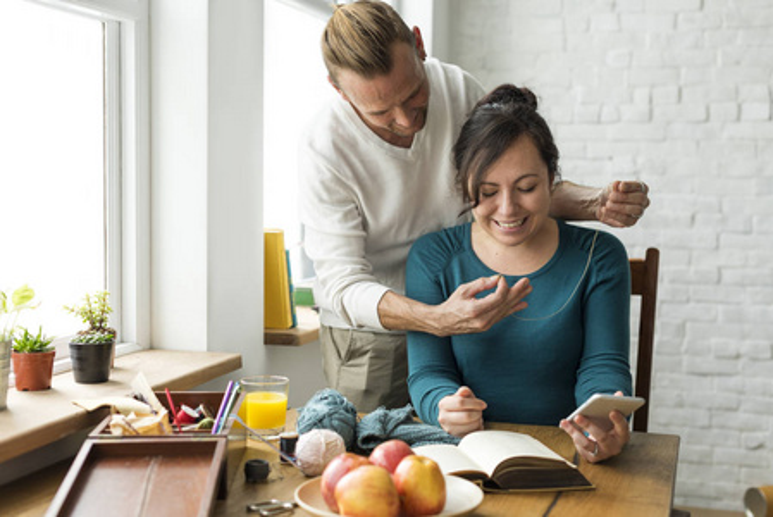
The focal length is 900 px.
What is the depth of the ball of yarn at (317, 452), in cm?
137.9
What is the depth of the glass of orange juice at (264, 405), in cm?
156.1
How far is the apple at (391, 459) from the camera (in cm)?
120.5
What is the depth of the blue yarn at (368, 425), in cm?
150.2
